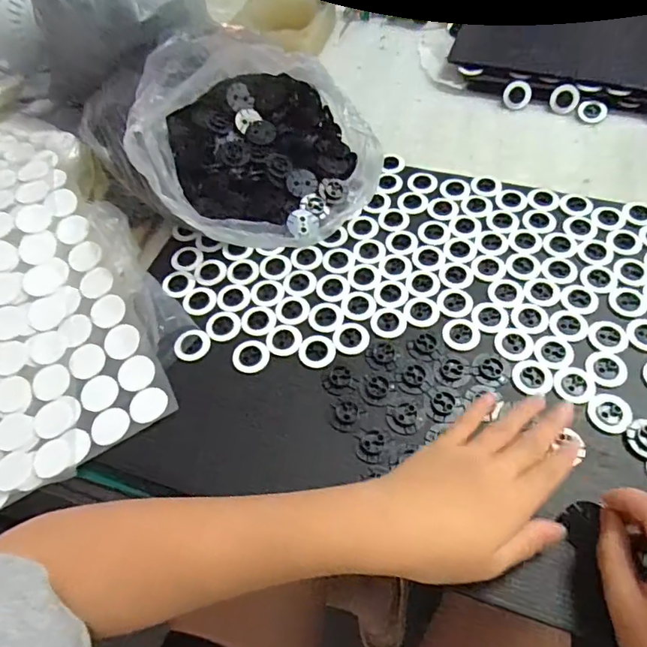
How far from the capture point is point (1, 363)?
0.408m

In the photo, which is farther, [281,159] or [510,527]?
[281,159]

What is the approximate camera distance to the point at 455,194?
484 mm

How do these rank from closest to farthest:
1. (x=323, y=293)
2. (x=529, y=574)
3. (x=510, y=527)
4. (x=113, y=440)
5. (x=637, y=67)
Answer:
(x=510, y=527) < (x=529, y=574) < (x=113, y=440) < (x=323, y=293) < (x=637, y=67)

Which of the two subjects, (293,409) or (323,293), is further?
(323,293)

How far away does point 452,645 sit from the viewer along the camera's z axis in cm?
49.5

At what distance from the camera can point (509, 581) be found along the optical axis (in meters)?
0.316

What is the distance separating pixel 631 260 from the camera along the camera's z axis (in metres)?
0.428

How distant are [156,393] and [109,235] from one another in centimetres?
14.8

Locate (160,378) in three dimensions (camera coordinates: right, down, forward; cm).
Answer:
(-12.5, 4.2, 39.5)

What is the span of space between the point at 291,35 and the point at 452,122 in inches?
8.15

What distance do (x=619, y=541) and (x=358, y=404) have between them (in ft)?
0.581

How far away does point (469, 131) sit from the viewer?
54.3 cm

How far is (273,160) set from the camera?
479mm

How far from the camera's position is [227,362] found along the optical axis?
40.4 centimetres

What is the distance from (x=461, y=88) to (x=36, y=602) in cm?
58.6

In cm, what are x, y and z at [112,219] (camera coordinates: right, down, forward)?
(-17.9, -8.8, 43.8)

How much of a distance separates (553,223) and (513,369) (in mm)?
156

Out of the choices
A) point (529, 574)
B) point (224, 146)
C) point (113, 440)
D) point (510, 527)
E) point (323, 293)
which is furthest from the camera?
point (224, 146)

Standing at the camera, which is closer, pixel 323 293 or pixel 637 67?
pixel 323 293

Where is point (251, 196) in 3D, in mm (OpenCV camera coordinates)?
(-65, -115, 467)

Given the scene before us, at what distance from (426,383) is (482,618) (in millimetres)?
276

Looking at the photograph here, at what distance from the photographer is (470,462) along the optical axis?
0.999 ft
